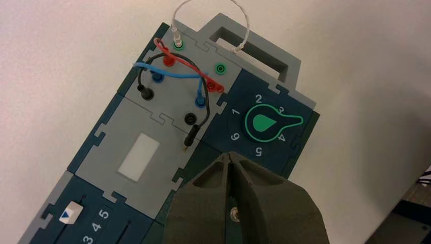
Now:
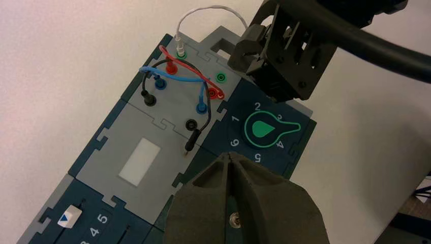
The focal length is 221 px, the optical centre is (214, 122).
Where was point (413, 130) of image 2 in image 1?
[419, 119]
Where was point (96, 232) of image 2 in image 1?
[98, 227]
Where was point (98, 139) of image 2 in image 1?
[96, 134]
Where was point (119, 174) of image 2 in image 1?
[118, 170]
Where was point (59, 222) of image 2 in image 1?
[61, 218]
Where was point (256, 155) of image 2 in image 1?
[257, 149]
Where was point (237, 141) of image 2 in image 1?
[238, 135]
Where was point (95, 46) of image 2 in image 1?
[90, 35]
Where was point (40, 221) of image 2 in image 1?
[43, 217]
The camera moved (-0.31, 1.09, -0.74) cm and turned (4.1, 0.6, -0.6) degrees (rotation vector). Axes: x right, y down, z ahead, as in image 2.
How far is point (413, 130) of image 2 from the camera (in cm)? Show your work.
Match in image 1: (419, 119)
Lens distortion: small
With the camera's turn undone = (419, 119) rotated by (-4.1, -0.6, 0.6) degrees = (415, 137)
Disparity in y = 137 - 130 = 7 px, too small to triangulate
Estimated depth ~ 37.9 cm
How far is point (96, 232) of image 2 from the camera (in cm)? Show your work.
Match in image 1: (98, 227)
Lens distortion: small
With the camera's turn undone = (98, 227) rotated by (-4.1, -0.6, 0.6) degrees = (89, 246)
Disparity in y = 246 - 232 = 14 px
Pixels from centre = 246 - 122 = 124 px
Depth = (focal length * move down - pixels from centre * move ahead) / disparity = (221 * 1.09 - 124 * (-0.74)) / 14 = (240.89 - (-91.76)) / 14 = 332.65 / 14 = 23.8 cm
